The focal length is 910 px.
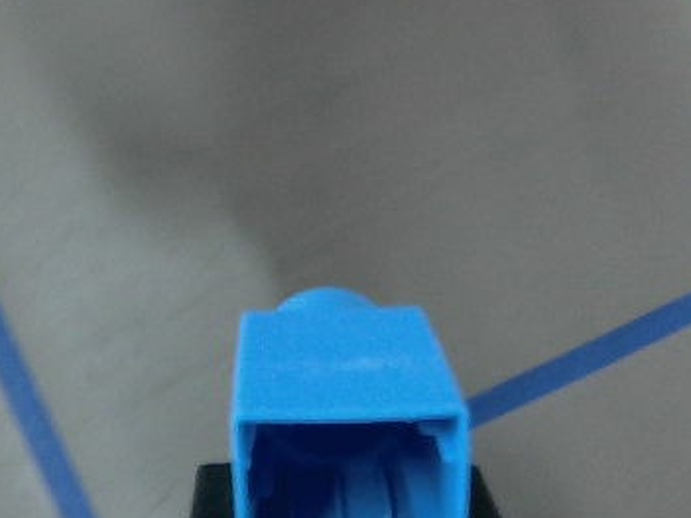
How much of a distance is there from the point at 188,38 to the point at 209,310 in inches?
3.54

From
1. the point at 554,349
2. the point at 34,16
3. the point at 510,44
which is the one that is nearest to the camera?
the point at 34,16

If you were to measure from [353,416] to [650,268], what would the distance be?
0.215m

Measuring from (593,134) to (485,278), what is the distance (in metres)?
0.061

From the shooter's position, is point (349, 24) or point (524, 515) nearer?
point (349, 24)

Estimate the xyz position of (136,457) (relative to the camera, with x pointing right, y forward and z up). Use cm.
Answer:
(-7.0, 30.9, -6.7)

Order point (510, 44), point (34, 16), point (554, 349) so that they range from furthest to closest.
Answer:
point (554, 349) → point (510, 44) → point (34, 16)

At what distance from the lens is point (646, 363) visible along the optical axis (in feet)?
1.077

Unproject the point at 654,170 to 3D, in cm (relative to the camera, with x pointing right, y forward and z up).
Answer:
(10.5, 31.7, 3.1)

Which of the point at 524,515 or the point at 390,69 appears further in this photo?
the point at 524,515

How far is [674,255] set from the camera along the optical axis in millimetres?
323

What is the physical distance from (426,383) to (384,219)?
0.554ft

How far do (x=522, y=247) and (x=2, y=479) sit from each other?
0.191m

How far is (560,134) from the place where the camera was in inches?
12.21

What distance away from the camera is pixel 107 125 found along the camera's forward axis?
28.8cm

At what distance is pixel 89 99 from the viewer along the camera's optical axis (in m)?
0.286

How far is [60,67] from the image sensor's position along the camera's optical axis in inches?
11.13

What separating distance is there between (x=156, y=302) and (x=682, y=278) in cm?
18.0

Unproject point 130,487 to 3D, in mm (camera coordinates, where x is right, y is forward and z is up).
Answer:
(-73, 311, -77)

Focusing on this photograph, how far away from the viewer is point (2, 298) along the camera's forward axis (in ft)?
0.962

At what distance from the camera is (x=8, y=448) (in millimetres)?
303

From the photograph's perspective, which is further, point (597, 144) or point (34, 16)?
point (597, 144)

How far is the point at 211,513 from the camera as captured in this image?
141mm
